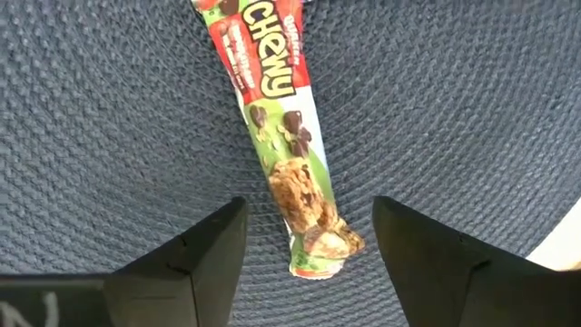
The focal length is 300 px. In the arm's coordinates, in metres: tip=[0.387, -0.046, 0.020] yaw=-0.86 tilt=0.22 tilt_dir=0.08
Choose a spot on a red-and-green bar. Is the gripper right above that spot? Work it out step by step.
Red-and-green bar: pixel (277, 127)
Going straight down, the gripper lands at: (317, 211)
Gap right in the picture ≈ -0.015 m
Gap up in the picture ≈ 0.030 m
Picture right, in the arm's axes = (cos(yaw), sin(yaw)) = (cos(-0.86), sin(-0.86)) = (0.652, -0.758)
Picture up, in the arm's axes = (-sin(yaw), cos(yaw)) = (0.758, 0.652)
Move = gap right · picture right + gap up · picture up = -0.015 · (0.652, -0.758) + 0.030 · (0.758, 0.652) = (0.013, 0.031) m
New position = tip + move = (0.387, -0.046) + (0.013, 0.031) = (0.400, -0.015) m
Length of the move = √(0.013² + 0.031²) = 0.034 m
Lined up (within 0.02 m)? 0.034 ≥ 0.02, so no
